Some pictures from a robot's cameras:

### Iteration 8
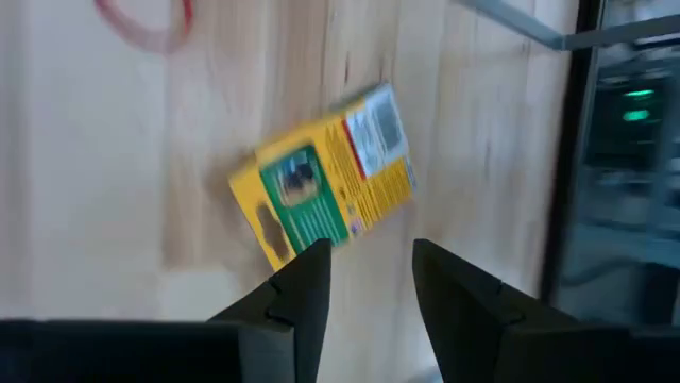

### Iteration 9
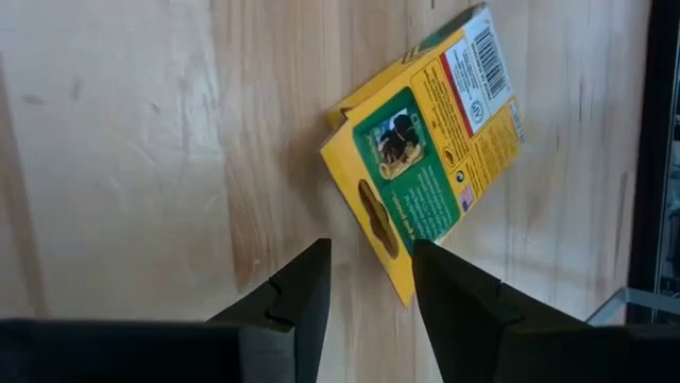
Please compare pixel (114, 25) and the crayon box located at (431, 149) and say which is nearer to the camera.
That would be pixel (114, 25).

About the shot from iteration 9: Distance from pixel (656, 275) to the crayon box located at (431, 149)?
Straight line: 362 millimeters.

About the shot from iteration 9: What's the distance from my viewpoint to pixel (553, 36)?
Close to 208 millimeters.

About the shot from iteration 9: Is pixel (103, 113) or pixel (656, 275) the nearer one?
Pixel (103, 113) sits closer.

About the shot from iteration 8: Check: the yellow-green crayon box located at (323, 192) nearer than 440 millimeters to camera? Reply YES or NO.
YES.

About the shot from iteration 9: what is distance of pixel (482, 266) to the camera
Looks like 186 millimeters.

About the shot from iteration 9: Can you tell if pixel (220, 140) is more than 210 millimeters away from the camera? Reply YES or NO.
NO.

